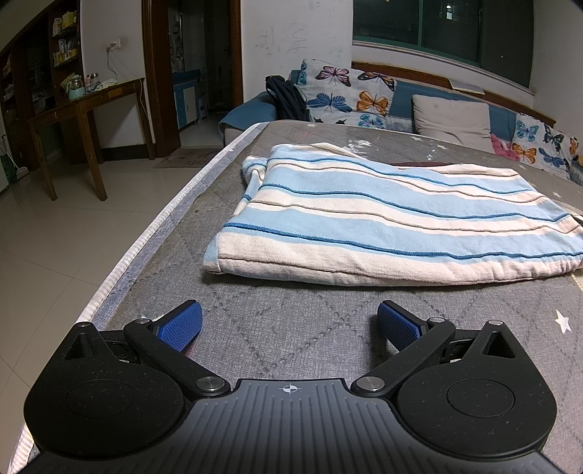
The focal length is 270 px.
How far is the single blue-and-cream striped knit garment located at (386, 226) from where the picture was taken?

That's 19.7 centimetres.

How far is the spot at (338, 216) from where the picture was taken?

That's 20.1 centimetres.

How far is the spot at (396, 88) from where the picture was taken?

That's 148.0 centimetres.

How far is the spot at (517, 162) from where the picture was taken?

That's 42.9 centimetres.

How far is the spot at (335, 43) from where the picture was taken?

That's 150.8 centimetres.

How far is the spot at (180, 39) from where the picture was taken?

That's 281.4 centimetres.

